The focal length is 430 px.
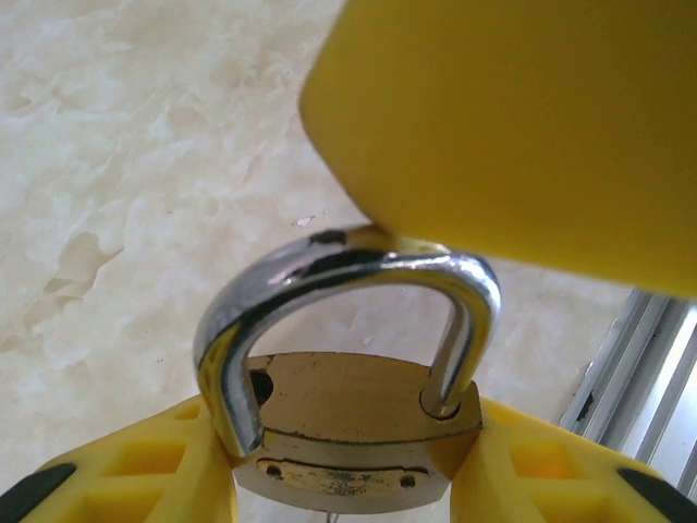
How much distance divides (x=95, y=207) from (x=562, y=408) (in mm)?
300

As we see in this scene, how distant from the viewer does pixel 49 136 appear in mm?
253

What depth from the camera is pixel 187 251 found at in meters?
0.248

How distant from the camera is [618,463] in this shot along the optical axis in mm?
65

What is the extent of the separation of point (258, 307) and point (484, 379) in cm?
23.1

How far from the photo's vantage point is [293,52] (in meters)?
0.288

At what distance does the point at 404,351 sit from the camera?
0.251 meters

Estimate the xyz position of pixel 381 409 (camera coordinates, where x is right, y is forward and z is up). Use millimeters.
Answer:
(7, 74, -25)

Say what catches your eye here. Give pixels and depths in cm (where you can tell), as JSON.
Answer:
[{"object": "silver shackle", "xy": [338, 260], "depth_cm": 4.8}, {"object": "brass padlock", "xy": [349, 421], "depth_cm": 7.2}, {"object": "key", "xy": [332, 517]}]

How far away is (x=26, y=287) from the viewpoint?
23.2 cm

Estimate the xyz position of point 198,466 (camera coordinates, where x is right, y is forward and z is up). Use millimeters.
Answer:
(-22, 65, -31)

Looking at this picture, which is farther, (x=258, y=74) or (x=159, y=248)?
(x=258, y=74)

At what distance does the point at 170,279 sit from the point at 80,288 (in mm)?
49

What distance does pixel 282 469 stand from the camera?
0.247 feet

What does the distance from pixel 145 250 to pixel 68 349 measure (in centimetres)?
6.6

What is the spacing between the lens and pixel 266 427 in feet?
0.234

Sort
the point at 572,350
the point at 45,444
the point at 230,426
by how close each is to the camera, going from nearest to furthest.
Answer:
the point at 230,426
the point at 45,444
the point at 572,350
